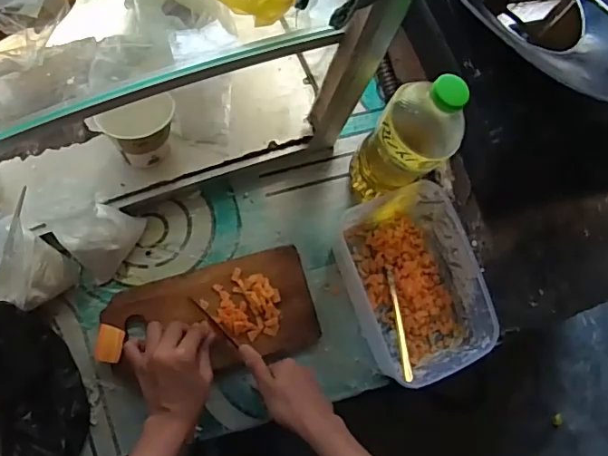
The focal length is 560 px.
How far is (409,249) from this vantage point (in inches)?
25.65

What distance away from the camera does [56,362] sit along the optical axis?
0.548 meters

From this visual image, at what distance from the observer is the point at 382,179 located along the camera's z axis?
60.0 centimetres

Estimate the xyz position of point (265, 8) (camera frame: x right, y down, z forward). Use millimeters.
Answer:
(-22, -179, 435)

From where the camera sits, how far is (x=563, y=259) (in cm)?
69.1

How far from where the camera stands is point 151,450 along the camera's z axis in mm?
451

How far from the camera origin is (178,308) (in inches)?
23.25

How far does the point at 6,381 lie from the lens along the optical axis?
44.5cm

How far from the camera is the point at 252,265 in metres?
0.613

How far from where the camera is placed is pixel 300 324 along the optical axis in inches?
24.06
